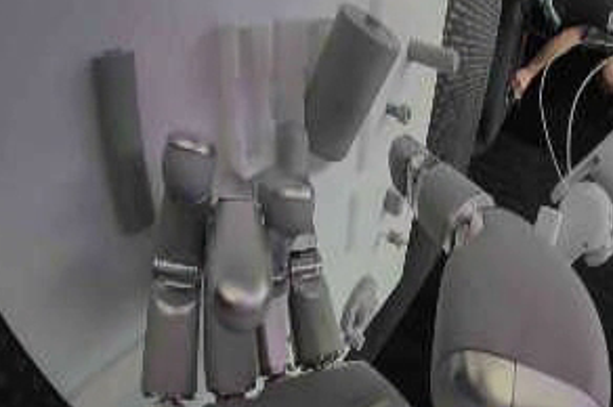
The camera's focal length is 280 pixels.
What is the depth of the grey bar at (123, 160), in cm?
8.8
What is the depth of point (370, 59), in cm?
12.4
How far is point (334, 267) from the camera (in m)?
0.251
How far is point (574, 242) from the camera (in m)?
0.294
